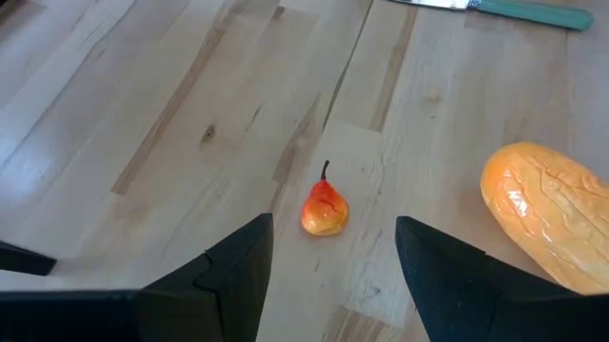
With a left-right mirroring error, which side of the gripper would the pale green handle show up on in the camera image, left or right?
Left
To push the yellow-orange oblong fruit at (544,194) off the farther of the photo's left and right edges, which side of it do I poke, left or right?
Right
